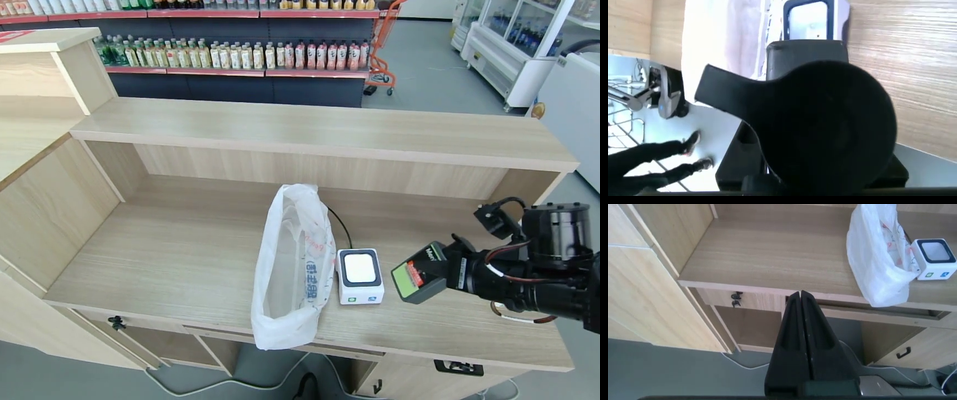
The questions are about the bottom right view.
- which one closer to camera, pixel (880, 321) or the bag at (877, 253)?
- The bag at (877, 253).
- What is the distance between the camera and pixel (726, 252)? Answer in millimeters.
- 573 mm.
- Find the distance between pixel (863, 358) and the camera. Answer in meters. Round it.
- 1.08 m.
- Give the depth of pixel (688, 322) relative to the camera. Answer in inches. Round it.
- 30 in.
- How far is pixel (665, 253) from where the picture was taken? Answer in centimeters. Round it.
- 45 cm.
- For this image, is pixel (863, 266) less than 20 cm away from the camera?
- No.
